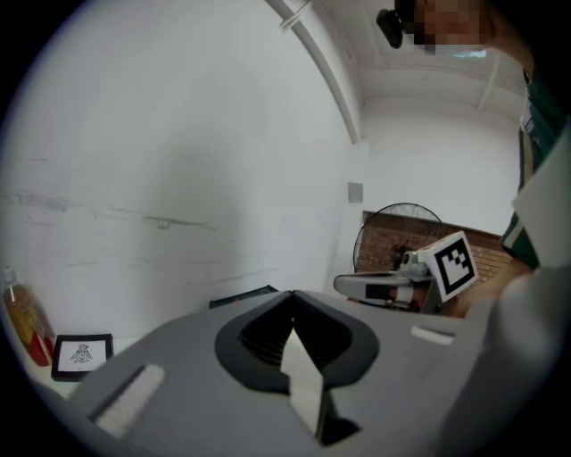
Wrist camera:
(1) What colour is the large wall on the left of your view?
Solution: White, with some dark scuffs
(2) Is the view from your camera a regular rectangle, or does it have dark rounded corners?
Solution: It has dark rounded corners, as from a wide fisheye lens.
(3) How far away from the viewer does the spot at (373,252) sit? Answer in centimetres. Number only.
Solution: 130.8
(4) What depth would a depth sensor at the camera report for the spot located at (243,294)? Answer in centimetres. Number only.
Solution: 41.0
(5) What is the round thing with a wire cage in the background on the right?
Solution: An electric fan
